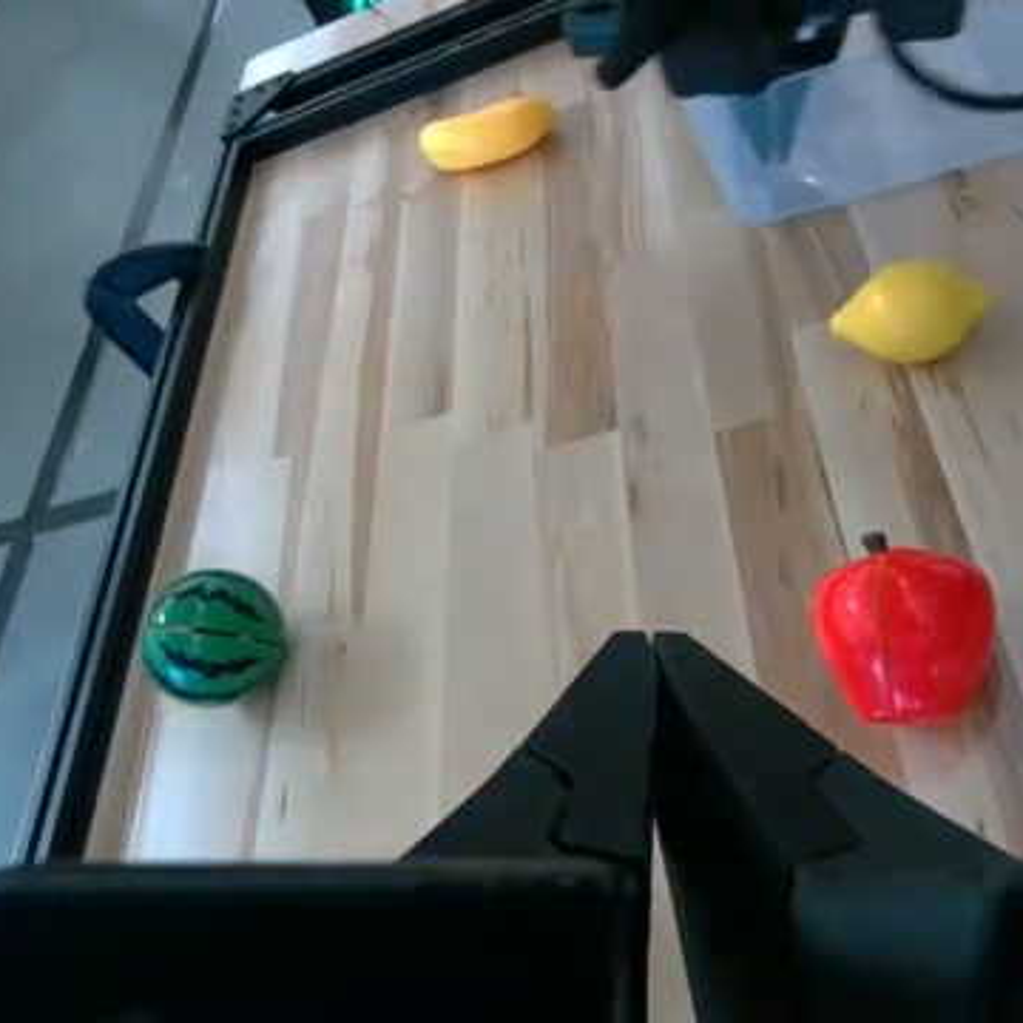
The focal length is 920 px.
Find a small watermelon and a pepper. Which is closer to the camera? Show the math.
Small watermelon: pixel (217, 640), depth ≈ 40.2 cm
Pepper: pixel (905, 606), depth ≈ 29.8 cm
Depths: 29.8 < 40.2
Answer: pepper
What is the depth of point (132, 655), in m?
0.478
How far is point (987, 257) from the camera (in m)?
0.419
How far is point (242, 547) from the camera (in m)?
0.494
